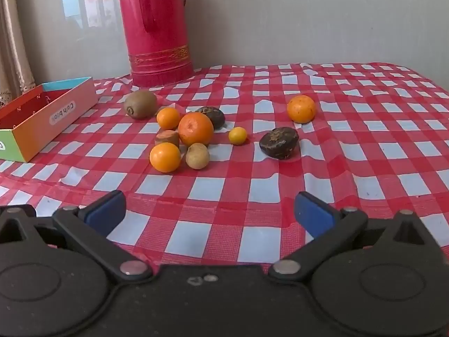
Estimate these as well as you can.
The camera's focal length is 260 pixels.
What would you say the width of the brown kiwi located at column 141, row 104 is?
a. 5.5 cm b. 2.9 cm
a.
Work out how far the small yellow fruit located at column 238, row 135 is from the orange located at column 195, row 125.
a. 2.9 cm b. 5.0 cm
b.
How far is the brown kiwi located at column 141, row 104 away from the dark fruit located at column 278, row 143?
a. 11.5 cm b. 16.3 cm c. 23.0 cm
c.
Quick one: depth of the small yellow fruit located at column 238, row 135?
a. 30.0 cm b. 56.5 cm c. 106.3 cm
a.
